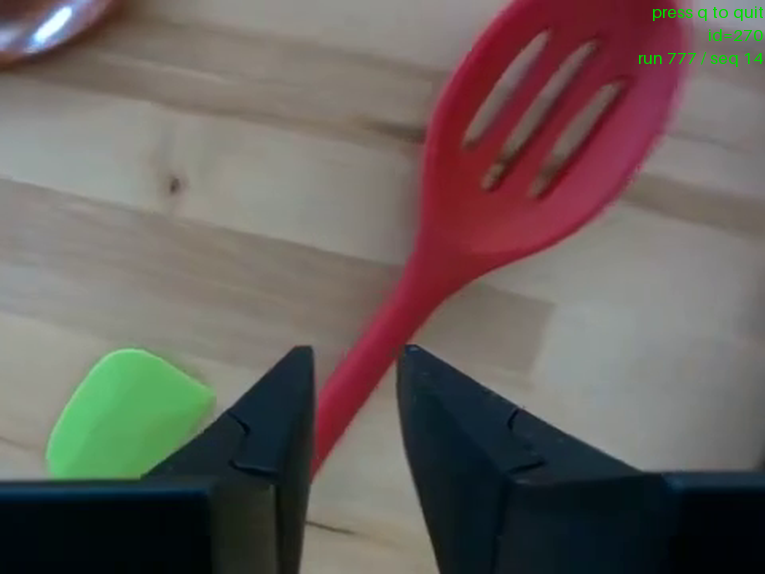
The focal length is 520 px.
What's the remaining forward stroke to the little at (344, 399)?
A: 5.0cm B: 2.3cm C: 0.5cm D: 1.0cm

A

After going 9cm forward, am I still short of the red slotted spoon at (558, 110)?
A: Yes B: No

B

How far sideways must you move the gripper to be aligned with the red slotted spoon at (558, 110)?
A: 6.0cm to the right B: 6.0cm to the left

A

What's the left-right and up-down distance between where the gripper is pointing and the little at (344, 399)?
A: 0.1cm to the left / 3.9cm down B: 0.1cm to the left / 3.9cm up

A

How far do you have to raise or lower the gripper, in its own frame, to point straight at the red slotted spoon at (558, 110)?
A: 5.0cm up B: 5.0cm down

A

